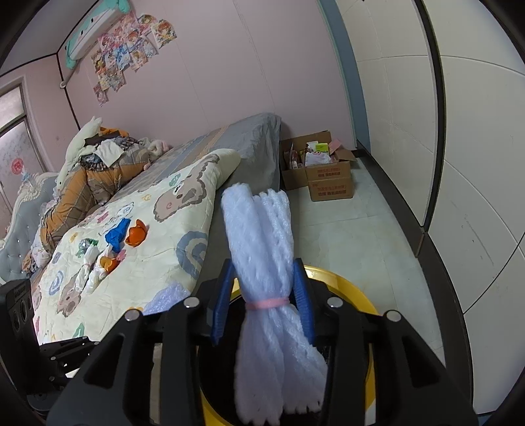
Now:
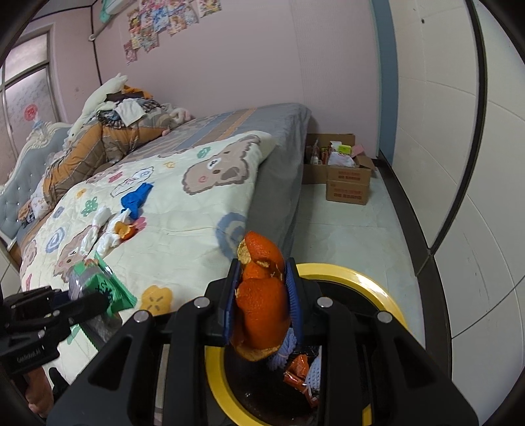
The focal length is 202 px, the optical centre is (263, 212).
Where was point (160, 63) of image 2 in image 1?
[130, 99]
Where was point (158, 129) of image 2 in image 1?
[139, 164]
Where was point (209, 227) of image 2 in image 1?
[171, 248]
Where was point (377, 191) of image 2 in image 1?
[363, 181]
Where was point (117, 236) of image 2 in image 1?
[103, 269]
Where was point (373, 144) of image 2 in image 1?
[350, 136]
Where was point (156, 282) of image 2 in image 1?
[133, 303]
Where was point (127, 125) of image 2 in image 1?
[108, 165]
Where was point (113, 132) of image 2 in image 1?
[97, 175]
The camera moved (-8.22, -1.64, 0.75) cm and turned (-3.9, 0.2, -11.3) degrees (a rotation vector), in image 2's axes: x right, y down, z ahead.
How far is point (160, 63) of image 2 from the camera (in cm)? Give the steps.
Match in image 1: (130, 99)
Lens distortion: too large to triangulate
Estimated depth ≈ 136.1 cm
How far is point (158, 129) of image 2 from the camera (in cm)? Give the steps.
Match in image 1: (139, 164)
Lens distortion: too large to triangulate
Estimated depth ≈ 136.9 cm
